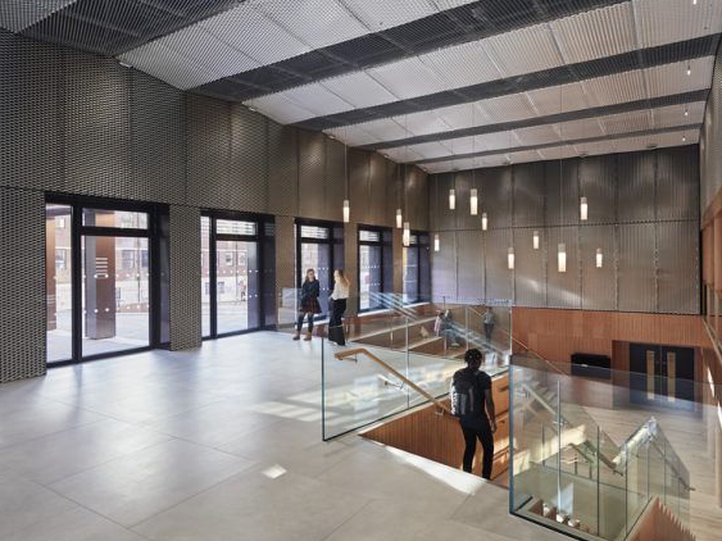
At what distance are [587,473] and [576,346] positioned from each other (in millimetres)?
10130

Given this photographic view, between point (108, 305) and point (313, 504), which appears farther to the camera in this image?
point (108, 305)

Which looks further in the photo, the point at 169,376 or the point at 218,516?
the point at 169,376

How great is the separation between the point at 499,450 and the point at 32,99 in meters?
8.43

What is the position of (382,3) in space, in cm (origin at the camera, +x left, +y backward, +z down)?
(-26, -559, -308)

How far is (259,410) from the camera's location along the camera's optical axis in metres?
5.49

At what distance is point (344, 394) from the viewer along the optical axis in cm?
489

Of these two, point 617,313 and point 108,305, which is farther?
point 617,313

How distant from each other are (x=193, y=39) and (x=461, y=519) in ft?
21.4

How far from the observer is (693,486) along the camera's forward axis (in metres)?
3.85

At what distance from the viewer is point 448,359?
7.09m

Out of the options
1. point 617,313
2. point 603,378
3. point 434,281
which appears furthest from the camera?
point 434,281

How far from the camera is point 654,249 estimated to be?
12.4 m

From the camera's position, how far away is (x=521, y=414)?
3.59m

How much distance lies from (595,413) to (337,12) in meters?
5.08

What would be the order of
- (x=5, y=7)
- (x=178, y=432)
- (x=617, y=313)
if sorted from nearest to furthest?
(x=178, y=432) < (x=5, y=7) < (x=617, y=313)

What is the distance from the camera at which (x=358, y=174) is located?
1301cm

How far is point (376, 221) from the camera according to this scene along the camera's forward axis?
44.9 ft

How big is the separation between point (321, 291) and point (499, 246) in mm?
6155

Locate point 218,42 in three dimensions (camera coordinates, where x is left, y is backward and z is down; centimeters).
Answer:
(193, -677, -311)

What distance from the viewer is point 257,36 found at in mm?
6502

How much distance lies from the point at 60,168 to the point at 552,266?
11698 millimetres

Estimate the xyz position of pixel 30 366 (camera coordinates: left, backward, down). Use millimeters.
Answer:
(4448, -7009, 1276)
